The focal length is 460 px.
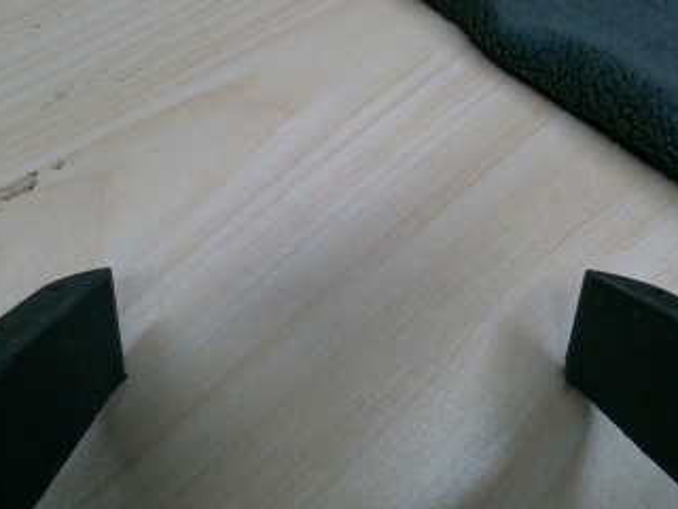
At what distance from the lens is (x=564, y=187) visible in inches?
4.90

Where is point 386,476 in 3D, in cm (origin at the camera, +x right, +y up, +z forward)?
(0.9, -4.3, 9.1)

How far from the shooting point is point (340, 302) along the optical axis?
0.106 meters

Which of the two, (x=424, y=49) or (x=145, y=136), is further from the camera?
(x=424, y=49)

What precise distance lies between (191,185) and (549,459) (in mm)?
101

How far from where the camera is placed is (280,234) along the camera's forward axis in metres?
0.112

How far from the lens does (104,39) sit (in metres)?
0.138

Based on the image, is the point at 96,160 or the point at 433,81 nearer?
the point at 96,160

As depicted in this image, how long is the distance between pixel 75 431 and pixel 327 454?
0.154ft

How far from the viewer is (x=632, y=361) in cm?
7.8

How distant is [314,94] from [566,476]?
0.111 m

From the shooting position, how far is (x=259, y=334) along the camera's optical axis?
0.331 ft

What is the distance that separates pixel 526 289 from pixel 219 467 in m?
0.078

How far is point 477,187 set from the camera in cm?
12.2

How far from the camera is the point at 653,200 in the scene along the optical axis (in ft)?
0.410

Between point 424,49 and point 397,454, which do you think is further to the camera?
point 424,49

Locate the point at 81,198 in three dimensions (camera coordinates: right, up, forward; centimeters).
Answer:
(-6.6, 1.4, 11.2)

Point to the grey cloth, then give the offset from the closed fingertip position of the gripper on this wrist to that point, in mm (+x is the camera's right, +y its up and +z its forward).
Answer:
[640, 73], offset (80, 56, 16)
